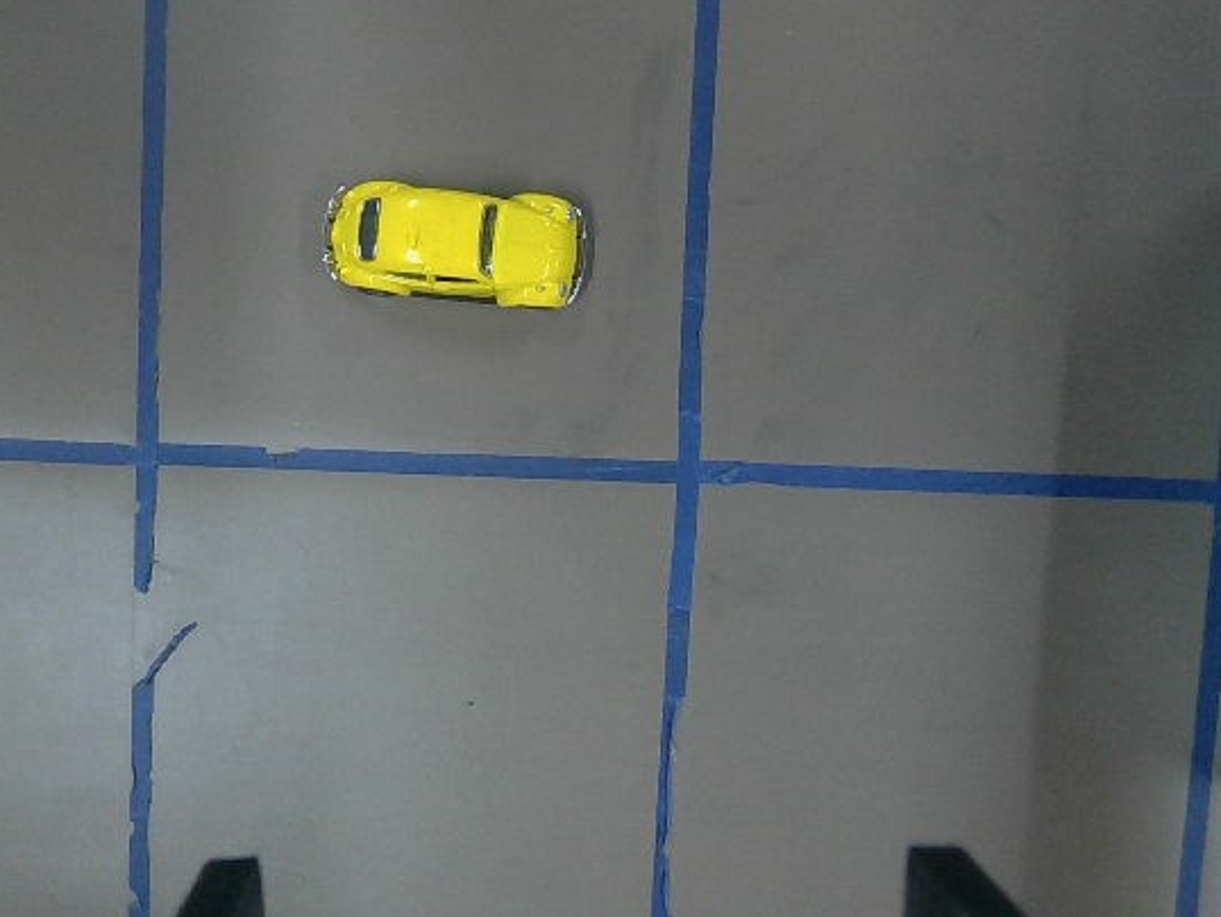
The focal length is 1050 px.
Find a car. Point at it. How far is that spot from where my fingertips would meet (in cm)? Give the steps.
Where the fingertips would meet: pixel (579, 882), depth ≈ 16.0 cm
Car: pixel (396, 239), depth ≈ 43.6 cm
Forward = object depth − fingertip depth = 43.6 − 16.0 = 27.6 cm
Right of the fingertips ≈ -5.8 cm
Down from the fingertips ≈ -16.3 cm
Distance = √(forward² + right² + down²) = √(27.6² + (-5.8)² + (-16.3)²) = 32.6 cm
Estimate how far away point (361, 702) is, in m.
0.487
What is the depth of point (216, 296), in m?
0.475
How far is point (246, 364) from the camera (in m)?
0.477
